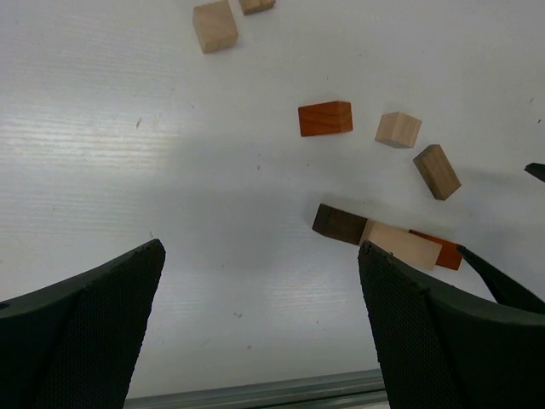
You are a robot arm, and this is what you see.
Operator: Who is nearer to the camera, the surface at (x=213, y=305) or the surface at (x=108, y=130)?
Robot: The surface at (x=108, y=130)
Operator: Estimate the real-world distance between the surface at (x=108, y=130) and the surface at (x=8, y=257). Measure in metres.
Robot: About 0.138 m
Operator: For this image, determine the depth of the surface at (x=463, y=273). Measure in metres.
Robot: About 0.425 m
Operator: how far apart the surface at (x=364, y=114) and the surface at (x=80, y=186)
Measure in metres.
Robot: About 0.284 m
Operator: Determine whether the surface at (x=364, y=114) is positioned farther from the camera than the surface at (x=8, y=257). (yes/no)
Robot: Yes
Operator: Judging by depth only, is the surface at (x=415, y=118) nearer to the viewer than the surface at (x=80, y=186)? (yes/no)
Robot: No
